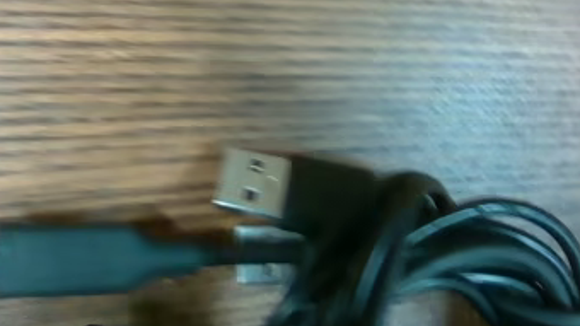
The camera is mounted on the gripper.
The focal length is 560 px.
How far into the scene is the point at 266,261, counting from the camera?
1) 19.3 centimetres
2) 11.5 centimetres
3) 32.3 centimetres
2
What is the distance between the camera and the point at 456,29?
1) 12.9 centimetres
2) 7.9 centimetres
1
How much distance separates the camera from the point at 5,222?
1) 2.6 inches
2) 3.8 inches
2
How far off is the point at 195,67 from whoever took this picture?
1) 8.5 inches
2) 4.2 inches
2
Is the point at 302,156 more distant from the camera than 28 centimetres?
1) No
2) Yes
1
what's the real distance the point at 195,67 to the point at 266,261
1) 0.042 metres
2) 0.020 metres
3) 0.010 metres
1
